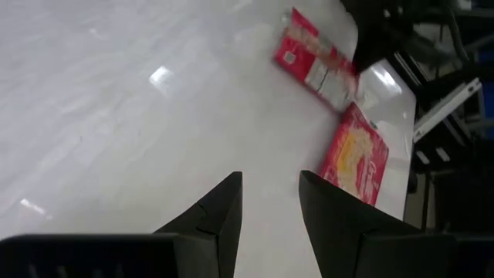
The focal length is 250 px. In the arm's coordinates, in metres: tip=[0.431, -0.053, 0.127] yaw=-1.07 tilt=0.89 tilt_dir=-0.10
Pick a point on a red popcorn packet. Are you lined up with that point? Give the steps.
Red popcorn packet: at (307, 55)
Where the gripper would land, going straight down: (177, 206)
Error right in the image ≈ 0.149 m
Error up in the image ≈ 0.199 m
Image right, in the arm's axes = (cos(yaw), sin(yaw)) = (cos(-1.07), sin(-1.07)) = (0.480, -0.877)
Image up, in the arm's axes = (-sin(yaw), cos(yaw)) = (0.877, 0.480)
Move = error right × image right + error up × image up = 0.149 × (0.480, -0.877) + 0.199 × (0.877, 0.480) = (0.246, -0.035) m
Goal = tip + move = (0.431, -0.053) + (0.246, -0.035) = (0.677, -0.088) m
Distance to move = √(0.246² + (-0.035)²) = 0.248 m
Lined up (within 0.02 m)? 0.248 ≥ 0.02, so no
